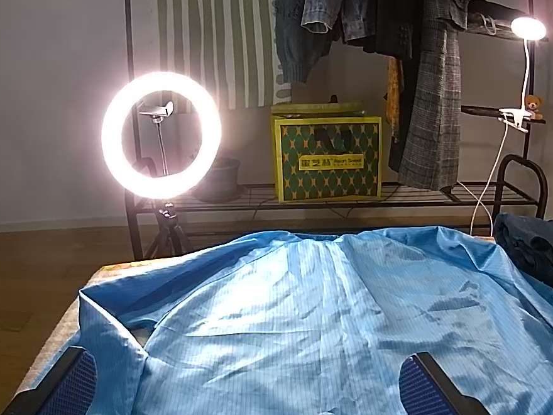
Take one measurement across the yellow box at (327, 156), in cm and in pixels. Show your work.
Physical size ≈ 26.1 cm
Edges: (327, 117), (327, 202)
Size in pixels = 202 − 117 = 85 px
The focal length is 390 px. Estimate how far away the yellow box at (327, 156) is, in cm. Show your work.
Depth = focal length × physical size / size in pixels = 390 × 26.1 / 85 = 119.8 cm
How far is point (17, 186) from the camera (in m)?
1.74
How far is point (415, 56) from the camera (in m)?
0.92
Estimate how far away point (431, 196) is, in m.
1.24
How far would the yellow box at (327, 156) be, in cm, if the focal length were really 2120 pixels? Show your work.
Depth = focal length × physical size / size in pixels = 2120 × 26.1 / 85 = 651.0 cm
